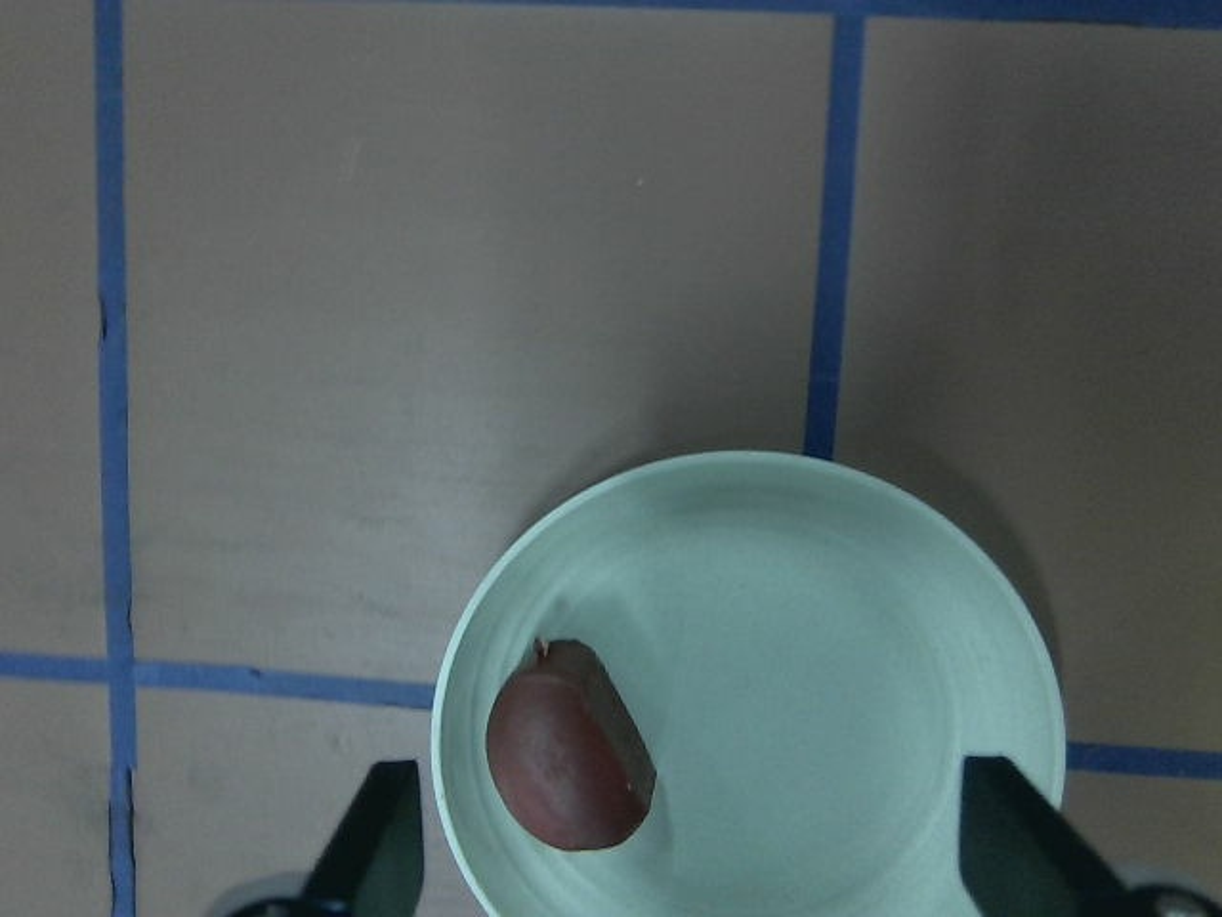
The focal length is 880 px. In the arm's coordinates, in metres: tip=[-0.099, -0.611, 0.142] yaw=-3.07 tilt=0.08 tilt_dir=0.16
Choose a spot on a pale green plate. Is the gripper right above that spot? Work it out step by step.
Pale green plate: pixel (812, 644)
Going straight down, the gripper lands at: (686, 587)
Error right in the picture ≈ 0.042 m
Error up in the picture ≈ -0.020 m
Picture right, in the arm's axes = (cos(yaw), sin(yaw)) = (cos(-3.07), sin(-3.07)) = (-0.997, -0.072)
Picture up, in the arm's axes = (-sin(yaw), cos(yaw)) = (0.072, -0.997)
Move = error right × picture right + error up × picture up = 0.042 × (-0.997, -0.072) + (-0.020) × (0.072, -0.997) = (-0.043, 0.017) m
New position = tip + move = (-0.099, -0.611) + (-0.043, 0.017) = (-0.142, -0.594) m
Distance to move = √((-0.043)² + 0.017²) = 0.046 m
Lined up (within 0.02 m)? 0.046 ≥ 0.02, so no
